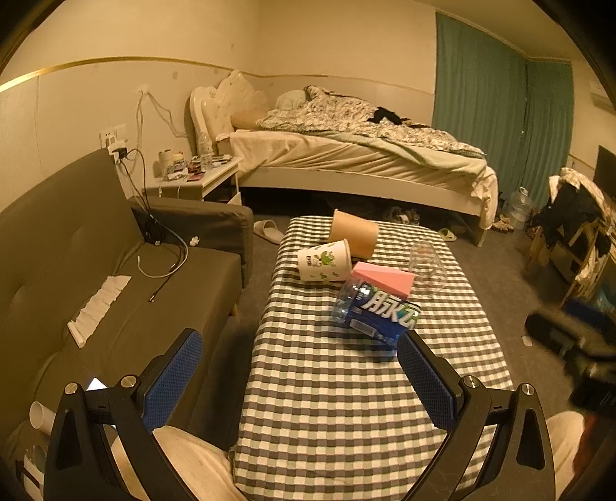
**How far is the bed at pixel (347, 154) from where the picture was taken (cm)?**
around 127.2 cm

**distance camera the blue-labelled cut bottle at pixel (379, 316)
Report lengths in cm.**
around 27.3 cm

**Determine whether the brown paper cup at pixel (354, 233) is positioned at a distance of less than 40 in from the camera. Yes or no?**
yes

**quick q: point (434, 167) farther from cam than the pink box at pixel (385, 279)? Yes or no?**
yes

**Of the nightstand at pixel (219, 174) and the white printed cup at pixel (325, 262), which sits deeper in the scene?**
the nightstand

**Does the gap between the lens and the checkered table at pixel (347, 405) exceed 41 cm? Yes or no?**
no

